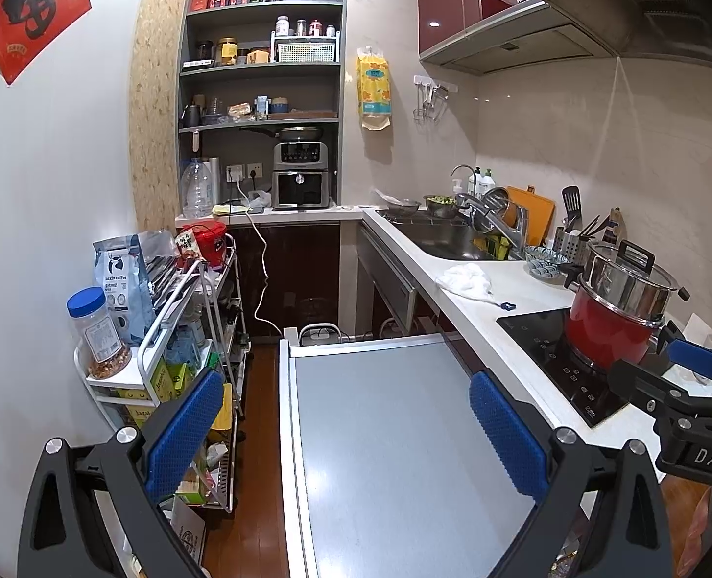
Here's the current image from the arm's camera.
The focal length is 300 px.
Q1. does the camera sit more than 20 centimetres from pixel (107, 407)
A1. yep

Q2. does the camera sit more than 70 centimetres from pixel (411, 443)
A2. nope

Q3. does the camera sit more than 300 centimetres from pixel (472, 163)
A3. nope

Q4. does the camera sit more than 30 centimetres from pixel (143, 81)
A4. yep

Q5. does the camera sit more than 20 centimetres from pixel (93, 317)
A5. yep

Q6. does the camera sit more than 290 centimetres from pixel (191, 198)
A6. nope

